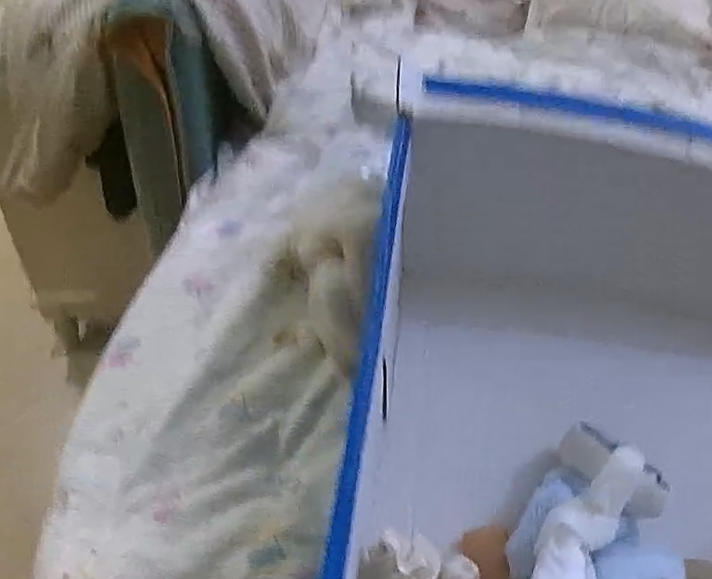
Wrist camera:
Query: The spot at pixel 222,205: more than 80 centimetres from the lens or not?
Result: Nope
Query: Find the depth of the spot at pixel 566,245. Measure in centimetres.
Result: It's about 32.5 centimetres away.
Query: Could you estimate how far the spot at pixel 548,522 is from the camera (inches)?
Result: Looks like 8.7 inches.
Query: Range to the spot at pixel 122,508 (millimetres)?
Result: Looks like 289 millimetres.
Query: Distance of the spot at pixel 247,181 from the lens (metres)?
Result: I'd say 0.514 metres.
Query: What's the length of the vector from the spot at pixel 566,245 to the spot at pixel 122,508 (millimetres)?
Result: I'd say 299 millimetres.
